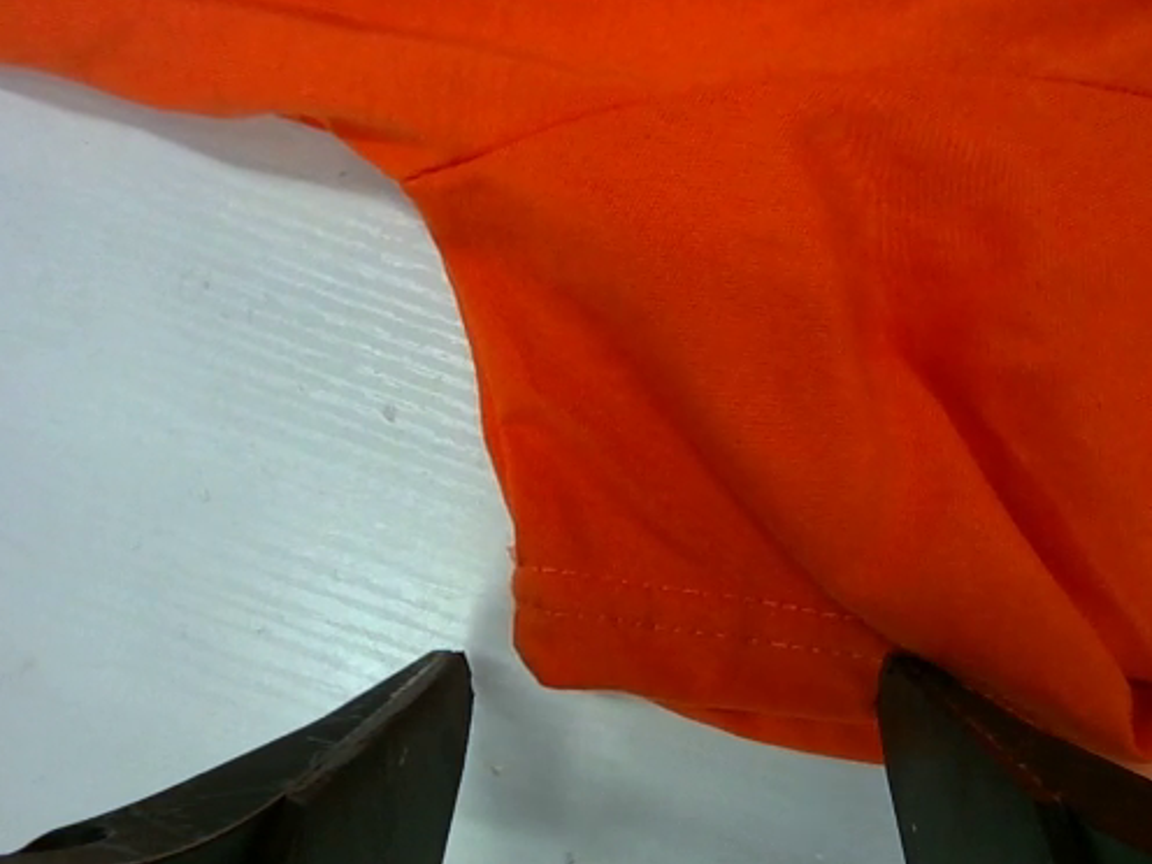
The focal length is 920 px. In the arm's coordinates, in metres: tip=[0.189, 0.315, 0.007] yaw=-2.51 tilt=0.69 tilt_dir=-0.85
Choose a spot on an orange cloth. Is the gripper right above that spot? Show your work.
Orange cloth: at (969, 330)
Going straight down, the gripper lands at: (670, 674)
Gap right in the image ≈ 0.046 m
Gap up in the image ≈ 0.054 m
Image right, in the arm's axes = (cos(yaw), sin(yaw)) = (cos(-2.51), sin(-2.51)) = (-0.807, -0.590)
Image up, in the arm's axes = (-sin(yaw), cos(yaw)) = (0.590, -0.807)
Move = gap right × image right + gap up × image up = 0.046 × (-0.807, -0.590) + 0.054 × (0.590, -0.807) = (-0.005, -0.071) m
Target = tip + move = (0.189, 0.315) + (-0.005, -0.071) = (0.184, 0.244) m
Distance to move = √((-0.005)² + (-0.071)²) = 0.071 m
Lined up (within 0.02 m)? 0.071 ≥ 0.02, so no
